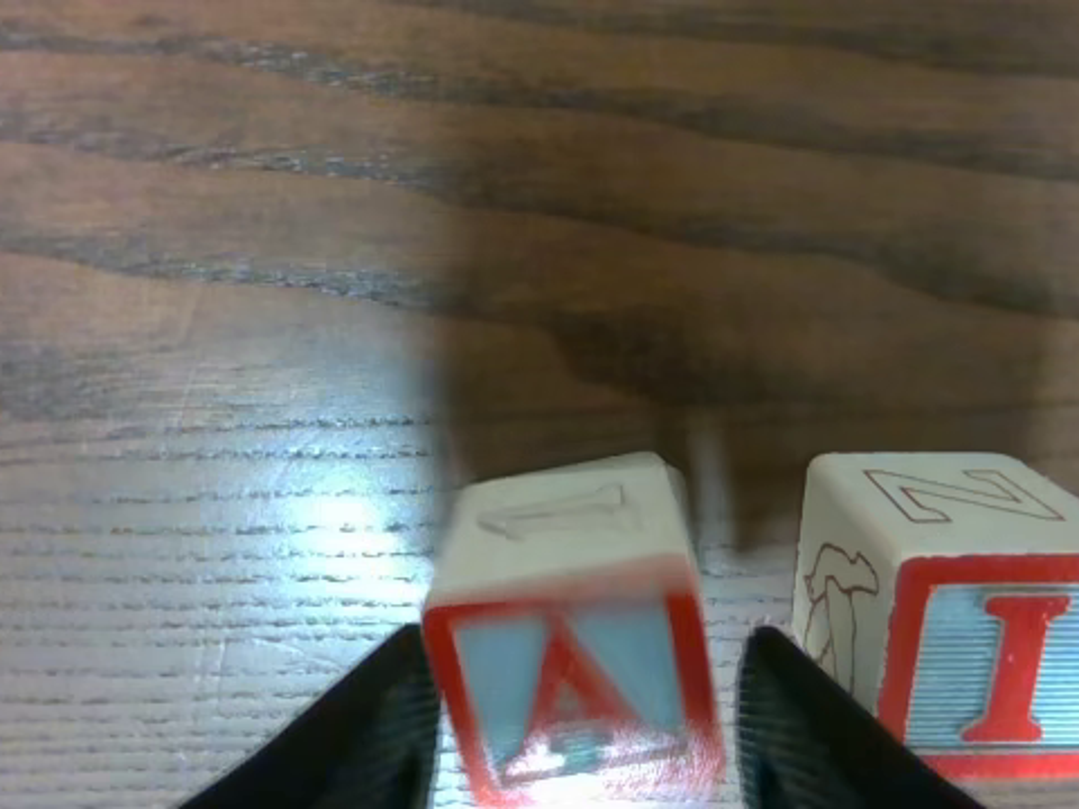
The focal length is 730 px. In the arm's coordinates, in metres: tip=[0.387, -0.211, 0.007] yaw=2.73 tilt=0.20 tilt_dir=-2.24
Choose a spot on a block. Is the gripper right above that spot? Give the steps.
Block: pixel (565, 603)
Spot straight below the gripper: (576, 663)
Error right in the picture ≈ -0.002 m
Error up in the picture ≈ 0.019 m
Picture right, in the arm's axes = (cos(yaw), sin(yaw)) = (cos(2.73), sin(2.73)) = (-0.916, 0.400)
Picture up, in the arm's axes = (-sin(yaw), cos(yaw)) = (-0.400, -0.916)
Move = error right × picture right + error up × picture up = -0.002 × (-0.916, 0.400) + 0.019 × (-0.400, -0.916) = (-0.006, -0.018) m
New position = tip + move = (0.387, -0.211) + (-0.006, -0.018) = (0.381, -0.229) m
Distance to move = √((-0.006)² + (-0.018)²) = 0.019 m
Lined up (within 0.02 m)? 0.019 < 0.02, so yes
